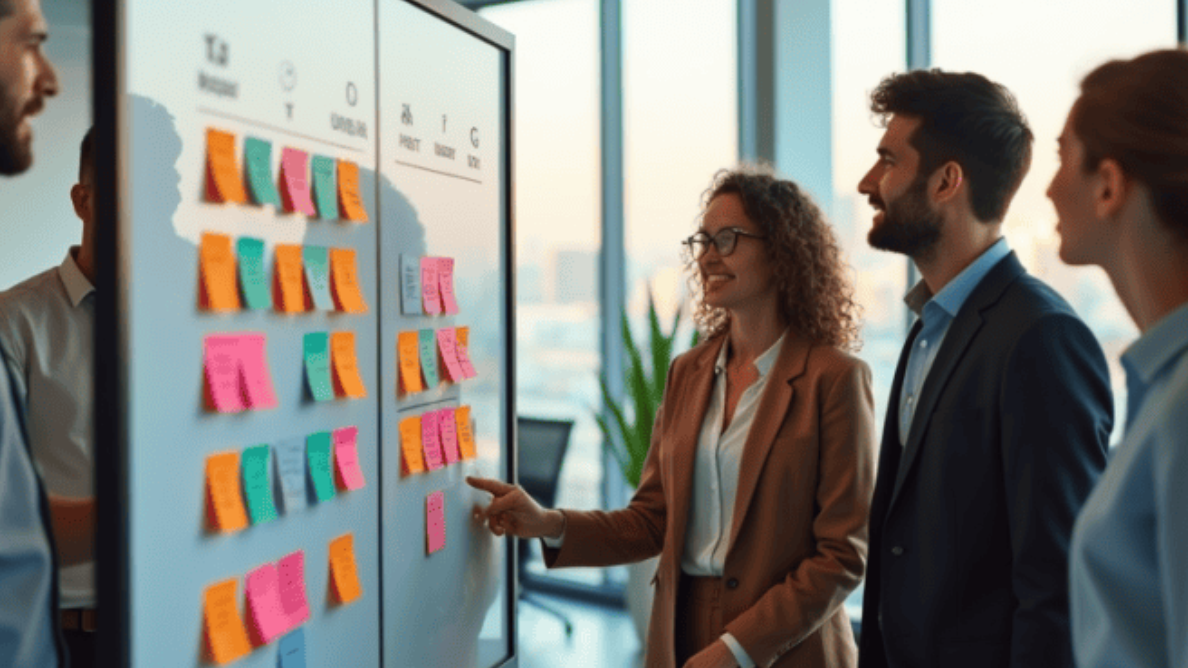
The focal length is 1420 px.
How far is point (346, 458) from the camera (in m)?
1.962
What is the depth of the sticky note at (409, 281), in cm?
219.9
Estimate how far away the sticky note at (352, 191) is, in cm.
196.4
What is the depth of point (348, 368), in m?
1.959
